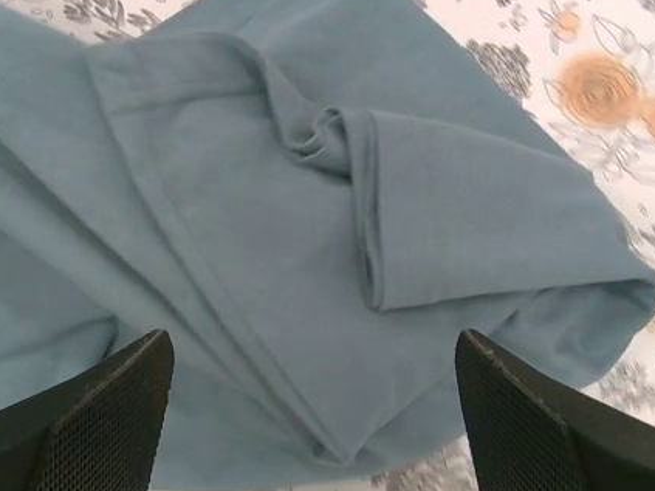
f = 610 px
So how far away from us is the point at <533, 397> in this picture? 9.9 cm
Which one is closer up, the point at <174, 76> or the point at <395, 39>? the point at <174, 76>
What's the range from the camera to the point at <548, 123>? 30.9 cm
